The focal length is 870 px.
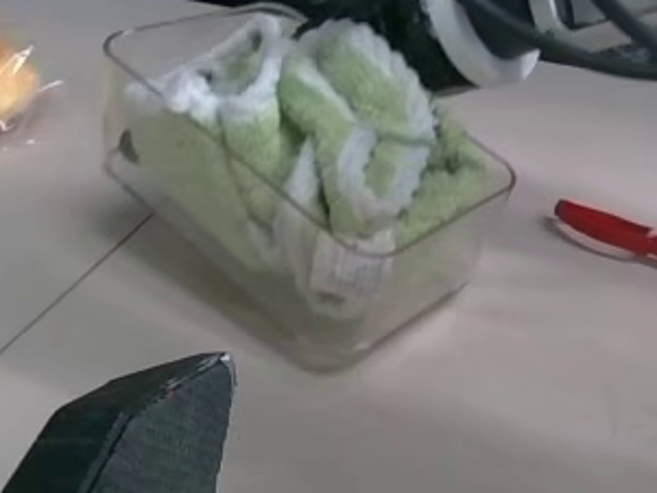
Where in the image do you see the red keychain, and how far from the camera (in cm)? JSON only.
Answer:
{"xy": [642, 238], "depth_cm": 41.2}

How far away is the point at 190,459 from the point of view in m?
0.09

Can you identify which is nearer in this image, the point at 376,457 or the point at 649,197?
the point at 376,457

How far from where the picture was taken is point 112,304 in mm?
379

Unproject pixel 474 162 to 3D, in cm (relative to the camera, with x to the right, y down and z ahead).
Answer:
(6.1, -3.5, 35.6)

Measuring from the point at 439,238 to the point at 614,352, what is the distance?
0.288 ft

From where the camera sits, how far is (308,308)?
34.3cm

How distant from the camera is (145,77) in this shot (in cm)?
38.5

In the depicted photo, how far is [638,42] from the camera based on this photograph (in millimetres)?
276

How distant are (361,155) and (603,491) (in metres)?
0.15

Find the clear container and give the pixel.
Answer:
(304, 282)

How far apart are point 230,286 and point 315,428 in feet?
0.32

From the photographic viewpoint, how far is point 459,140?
1.167ft

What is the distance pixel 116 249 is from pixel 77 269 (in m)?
0.02

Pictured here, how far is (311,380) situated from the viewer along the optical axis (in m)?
0.33

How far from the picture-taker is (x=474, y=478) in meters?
0.29

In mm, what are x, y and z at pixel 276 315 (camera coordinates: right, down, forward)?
(-21, 29, 360)

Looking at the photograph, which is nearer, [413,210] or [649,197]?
[413,210]
